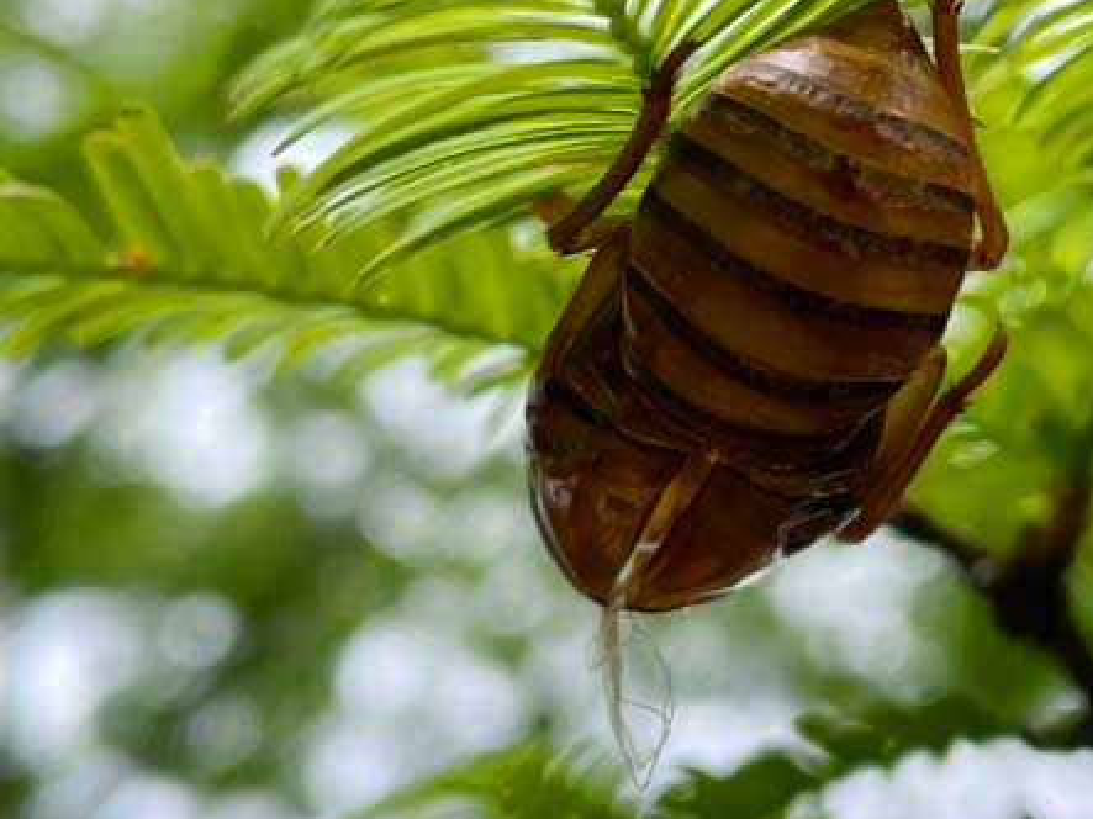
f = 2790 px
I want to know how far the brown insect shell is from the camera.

9.4 cm.

